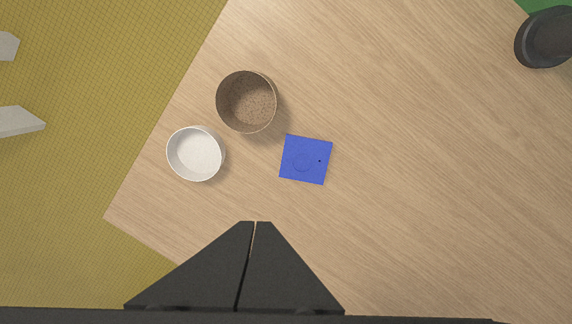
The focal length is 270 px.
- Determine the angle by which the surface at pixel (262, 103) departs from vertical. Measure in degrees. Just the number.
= 90
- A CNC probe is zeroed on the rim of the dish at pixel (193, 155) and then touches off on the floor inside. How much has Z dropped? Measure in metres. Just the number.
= 0.034
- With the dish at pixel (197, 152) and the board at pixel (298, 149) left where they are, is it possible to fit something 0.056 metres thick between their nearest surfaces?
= yes
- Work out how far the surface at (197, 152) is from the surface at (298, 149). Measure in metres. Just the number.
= 0.197
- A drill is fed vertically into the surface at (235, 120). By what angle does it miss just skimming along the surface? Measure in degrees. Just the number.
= 3
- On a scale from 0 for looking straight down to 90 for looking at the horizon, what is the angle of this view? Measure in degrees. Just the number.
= 18
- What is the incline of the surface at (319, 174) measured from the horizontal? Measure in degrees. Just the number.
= 0
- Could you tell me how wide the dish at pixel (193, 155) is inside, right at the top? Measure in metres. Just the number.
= 0.101
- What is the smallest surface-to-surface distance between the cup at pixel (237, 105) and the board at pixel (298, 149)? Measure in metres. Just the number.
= 0.039
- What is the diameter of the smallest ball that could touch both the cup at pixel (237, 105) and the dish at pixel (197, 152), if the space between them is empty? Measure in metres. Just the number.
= 0.045
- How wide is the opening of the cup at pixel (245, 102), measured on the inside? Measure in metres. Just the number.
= 0.096
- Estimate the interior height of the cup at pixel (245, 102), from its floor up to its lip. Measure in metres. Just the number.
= 0.070
